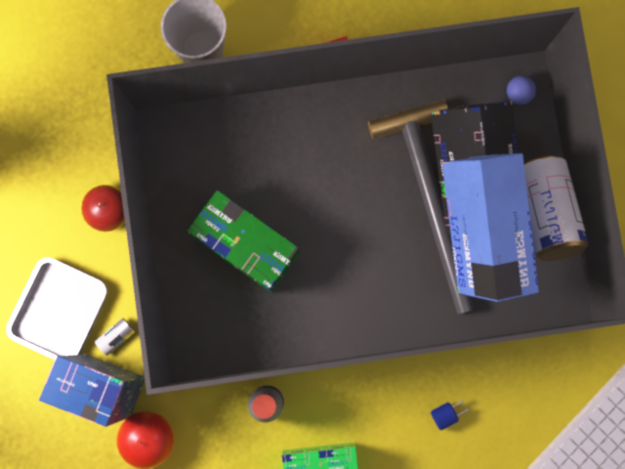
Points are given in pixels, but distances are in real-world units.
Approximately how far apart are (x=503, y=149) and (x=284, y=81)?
1.037ft

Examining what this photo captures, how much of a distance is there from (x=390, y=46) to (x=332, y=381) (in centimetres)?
45.9

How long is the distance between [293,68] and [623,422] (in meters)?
0.652

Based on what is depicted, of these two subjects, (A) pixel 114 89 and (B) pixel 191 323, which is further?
(B) pixel 191 323

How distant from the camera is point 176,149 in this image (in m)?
1.402

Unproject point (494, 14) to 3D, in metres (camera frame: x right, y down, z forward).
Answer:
(0.261, -0.316, 1.427)

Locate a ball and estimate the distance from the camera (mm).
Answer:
(520, 90), 1372 mm

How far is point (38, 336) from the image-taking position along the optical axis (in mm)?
1373

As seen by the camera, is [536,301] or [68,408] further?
[536,301]

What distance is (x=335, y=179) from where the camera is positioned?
4.585 ft

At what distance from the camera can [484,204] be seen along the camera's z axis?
1.173 metres

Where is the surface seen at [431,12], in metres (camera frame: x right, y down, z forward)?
(0.170, -0.319, 1.428)

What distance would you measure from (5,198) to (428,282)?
0.604 m

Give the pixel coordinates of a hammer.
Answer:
(426,184)

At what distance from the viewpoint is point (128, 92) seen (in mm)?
1317

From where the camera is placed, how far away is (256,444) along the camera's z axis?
1360mm

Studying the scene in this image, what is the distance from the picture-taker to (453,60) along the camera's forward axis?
1.395 metres

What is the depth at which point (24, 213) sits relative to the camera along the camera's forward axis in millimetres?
1395
